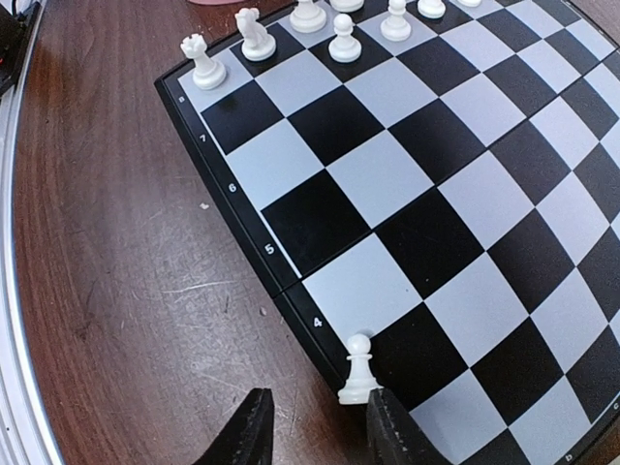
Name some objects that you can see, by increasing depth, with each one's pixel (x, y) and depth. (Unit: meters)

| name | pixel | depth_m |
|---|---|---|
| black white chessboard | [448, 195] | 0.122 |
| white chess knight | [258, 45] | 0.144 |

